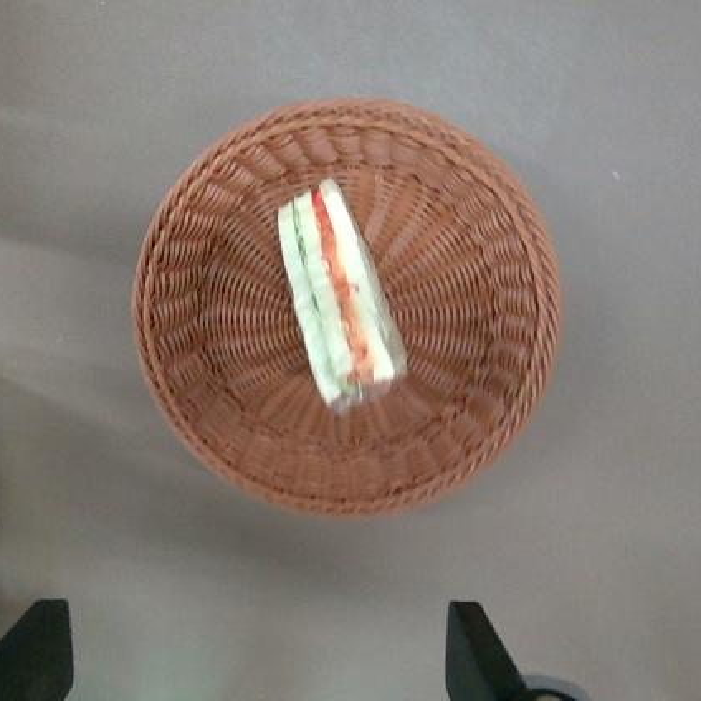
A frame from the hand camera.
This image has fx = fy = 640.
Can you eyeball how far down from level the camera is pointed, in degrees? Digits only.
73

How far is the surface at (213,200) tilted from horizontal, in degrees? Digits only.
60

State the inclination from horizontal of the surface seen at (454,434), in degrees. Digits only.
58

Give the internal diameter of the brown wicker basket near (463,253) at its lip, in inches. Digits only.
11

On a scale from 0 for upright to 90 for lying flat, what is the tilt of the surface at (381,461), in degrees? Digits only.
41

